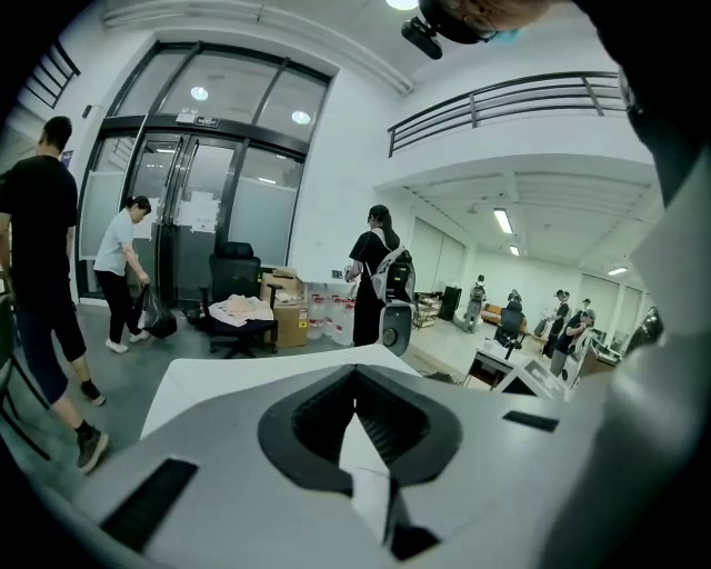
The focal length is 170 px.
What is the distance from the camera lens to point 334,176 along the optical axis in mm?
2304

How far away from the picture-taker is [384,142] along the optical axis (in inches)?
101.32

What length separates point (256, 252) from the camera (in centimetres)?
225.9

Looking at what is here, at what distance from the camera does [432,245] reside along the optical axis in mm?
4206

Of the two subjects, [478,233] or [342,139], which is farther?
[478,233]

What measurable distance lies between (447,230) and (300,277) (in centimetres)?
411.2

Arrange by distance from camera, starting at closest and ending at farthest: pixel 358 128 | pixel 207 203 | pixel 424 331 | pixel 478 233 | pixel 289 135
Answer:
pixel 207 203
pixel 289 135
pixel 358 128
pixel 424 331
pixel 478 233

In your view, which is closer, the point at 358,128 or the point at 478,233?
the point at 358,128

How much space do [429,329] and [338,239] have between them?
2.881 meters

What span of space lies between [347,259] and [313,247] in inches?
23.52

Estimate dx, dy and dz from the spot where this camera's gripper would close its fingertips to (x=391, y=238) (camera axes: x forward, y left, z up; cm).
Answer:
(121.4, -29.3, 42.4)

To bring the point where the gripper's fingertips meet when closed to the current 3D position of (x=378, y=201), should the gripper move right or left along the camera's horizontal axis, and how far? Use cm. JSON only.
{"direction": "right", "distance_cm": 41.2}

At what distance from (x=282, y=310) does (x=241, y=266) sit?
2.093ft

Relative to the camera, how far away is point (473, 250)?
4.848m

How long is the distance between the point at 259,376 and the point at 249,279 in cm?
153.6

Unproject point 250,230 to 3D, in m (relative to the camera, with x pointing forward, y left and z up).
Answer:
(2.146, 1.507, 0.772)

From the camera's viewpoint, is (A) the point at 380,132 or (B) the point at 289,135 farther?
(A) the point at 380,132

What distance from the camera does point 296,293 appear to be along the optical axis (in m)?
2.009

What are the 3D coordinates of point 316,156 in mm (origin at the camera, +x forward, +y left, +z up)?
(2096, 569, 1888)

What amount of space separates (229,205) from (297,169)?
1167 mm

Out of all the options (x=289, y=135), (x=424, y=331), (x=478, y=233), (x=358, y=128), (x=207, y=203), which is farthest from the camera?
(x=478, y=233)

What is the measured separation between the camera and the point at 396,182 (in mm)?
2407

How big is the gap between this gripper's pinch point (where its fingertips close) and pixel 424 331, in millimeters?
3849

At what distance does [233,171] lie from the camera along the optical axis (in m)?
1.774

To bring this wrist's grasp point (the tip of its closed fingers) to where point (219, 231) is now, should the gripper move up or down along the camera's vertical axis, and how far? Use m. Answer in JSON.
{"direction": "up", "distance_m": 0.764}

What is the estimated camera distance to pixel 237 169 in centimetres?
178.9

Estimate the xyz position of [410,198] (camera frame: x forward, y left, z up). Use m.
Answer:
(3.190, -1.165, 1.787)
